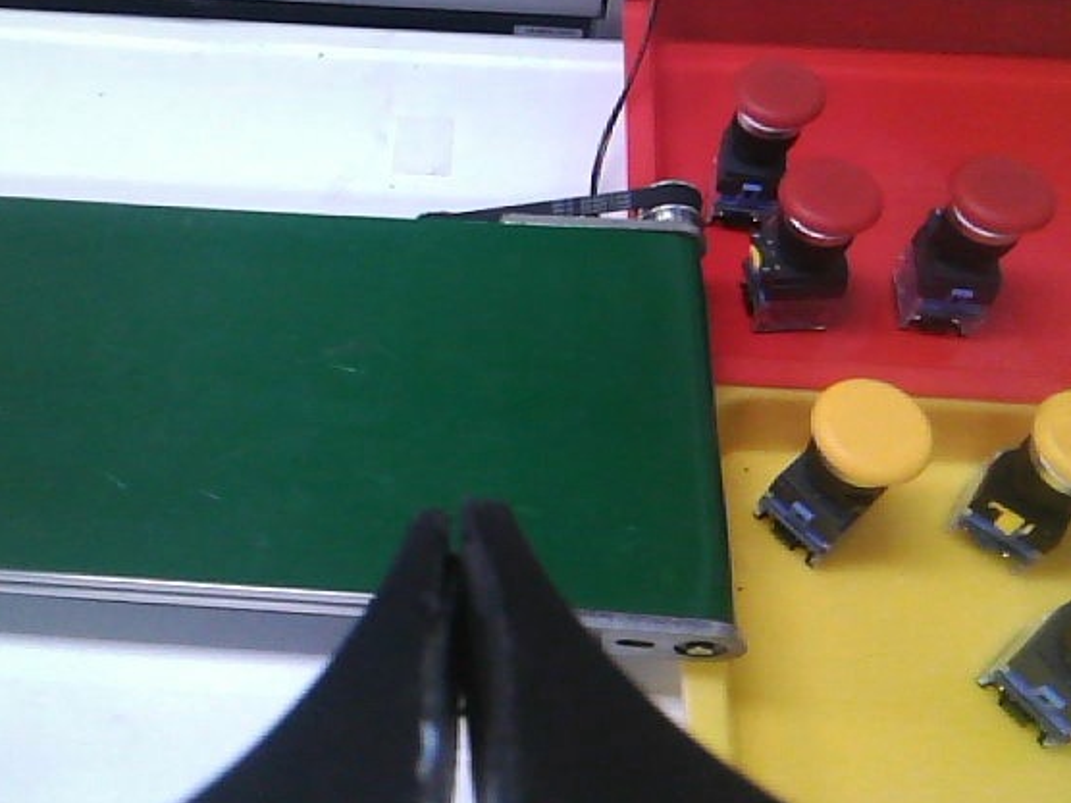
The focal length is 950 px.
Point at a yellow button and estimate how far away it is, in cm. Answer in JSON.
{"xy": [869, 430], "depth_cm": 30.8}
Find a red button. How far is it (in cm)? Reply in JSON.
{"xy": [827, 195], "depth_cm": 36.2}
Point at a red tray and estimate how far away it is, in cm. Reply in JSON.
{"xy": [946, 74], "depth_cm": 50.6}
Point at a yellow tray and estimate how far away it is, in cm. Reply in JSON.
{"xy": [852, 701], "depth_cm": 33.4}
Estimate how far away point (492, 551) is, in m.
0.097
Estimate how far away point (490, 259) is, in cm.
35.8
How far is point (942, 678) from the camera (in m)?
0.337
